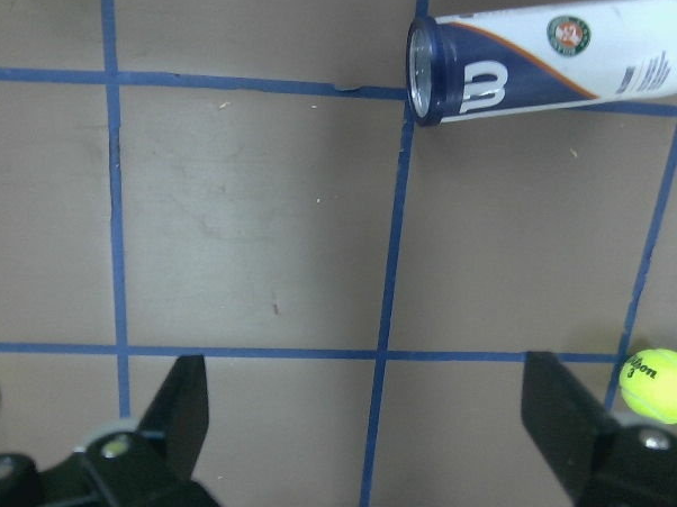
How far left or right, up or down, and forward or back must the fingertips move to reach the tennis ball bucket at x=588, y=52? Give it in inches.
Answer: Looks like 6 inches right, 5 inches up and 9 inches forward.
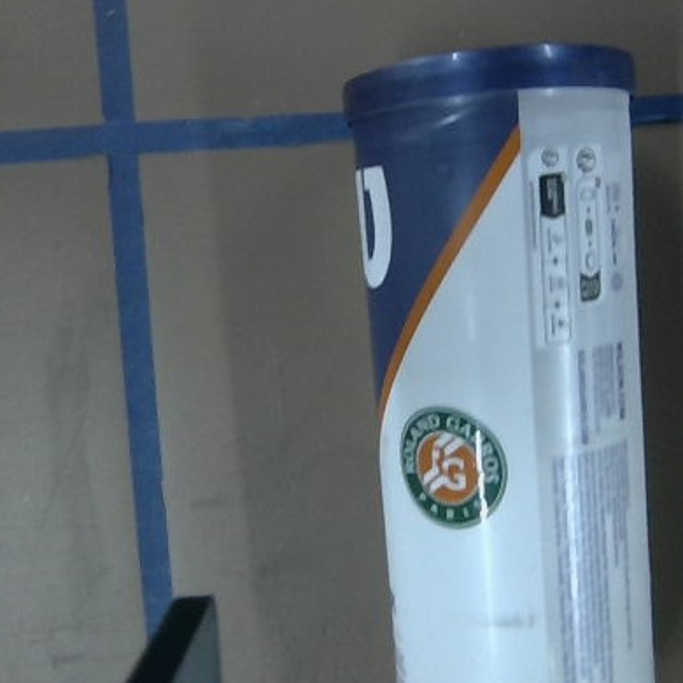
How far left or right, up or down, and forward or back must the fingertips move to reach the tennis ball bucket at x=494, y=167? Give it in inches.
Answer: Looks like 0 inches right, 4 inches up and 1 inch forward.
